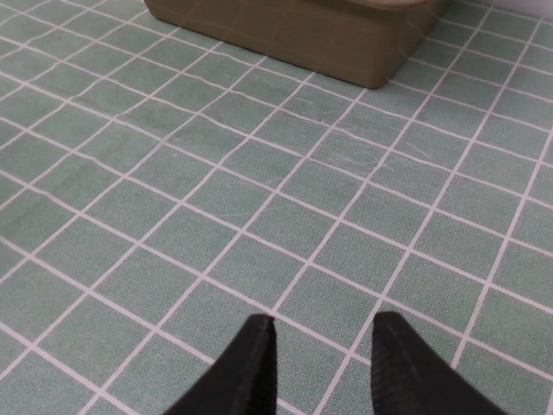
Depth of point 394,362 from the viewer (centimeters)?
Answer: roughly 9.1 cm
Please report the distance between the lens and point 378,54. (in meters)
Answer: roughly 0.411 m
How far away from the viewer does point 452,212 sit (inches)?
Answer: roughly 13.6 in
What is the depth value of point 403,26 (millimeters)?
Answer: roughly 394 mm
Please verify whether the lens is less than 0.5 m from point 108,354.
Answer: yep
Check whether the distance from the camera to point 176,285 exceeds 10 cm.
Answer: yep
